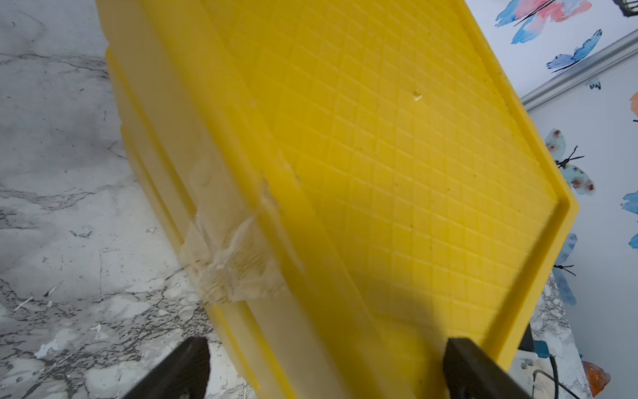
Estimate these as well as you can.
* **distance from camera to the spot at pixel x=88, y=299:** 22.6 centimeters
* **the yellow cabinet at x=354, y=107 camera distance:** 10.5 centimeters
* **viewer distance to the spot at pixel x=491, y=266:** 12.1 centimeters
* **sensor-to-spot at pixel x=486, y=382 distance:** 7.2 centimeters
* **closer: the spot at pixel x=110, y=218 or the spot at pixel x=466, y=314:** The spot at pixel x=466, y=314
